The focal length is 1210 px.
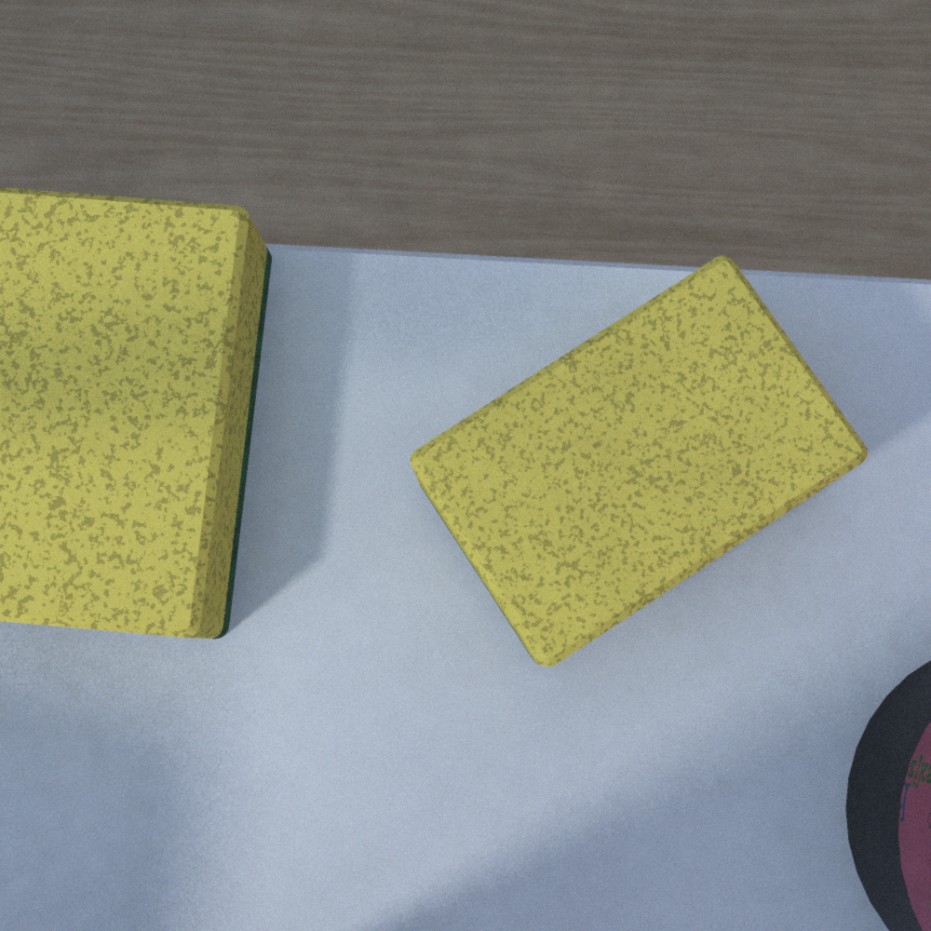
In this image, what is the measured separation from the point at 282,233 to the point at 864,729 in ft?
2.65

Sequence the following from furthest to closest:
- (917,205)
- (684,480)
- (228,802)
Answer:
(917,205) > (228,802) > (684,480)

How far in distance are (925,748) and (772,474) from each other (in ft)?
0.22

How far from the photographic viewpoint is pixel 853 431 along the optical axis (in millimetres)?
282

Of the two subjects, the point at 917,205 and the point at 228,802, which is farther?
the point at 917,205

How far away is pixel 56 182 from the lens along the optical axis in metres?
1.04

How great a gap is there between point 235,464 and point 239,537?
0.02m

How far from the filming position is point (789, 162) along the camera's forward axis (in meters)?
1.02

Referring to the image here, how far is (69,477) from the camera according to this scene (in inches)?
11.22

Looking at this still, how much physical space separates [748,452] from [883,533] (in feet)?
0.19

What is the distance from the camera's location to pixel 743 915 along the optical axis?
0.982ft

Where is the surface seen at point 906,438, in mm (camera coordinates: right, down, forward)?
(115, -7, 316)

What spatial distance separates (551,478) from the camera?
0.28m

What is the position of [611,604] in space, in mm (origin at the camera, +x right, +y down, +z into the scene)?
(33, 32, 276)

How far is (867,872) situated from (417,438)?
154 millimetres

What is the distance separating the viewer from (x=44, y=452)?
0.939 ft

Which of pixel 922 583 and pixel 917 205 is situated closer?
pixel 922 583

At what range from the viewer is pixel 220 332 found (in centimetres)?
29.0

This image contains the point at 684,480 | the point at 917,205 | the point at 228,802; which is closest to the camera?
the point at 684,480

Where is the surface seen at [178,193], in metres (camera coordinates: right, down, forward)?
(-0.245, -0.232, 1.032)

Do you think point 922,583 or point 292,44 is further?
point 292,44

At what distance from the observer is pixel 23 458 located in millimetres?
286

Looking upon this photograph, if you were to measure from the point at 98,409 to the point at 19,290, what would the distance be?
36 mm
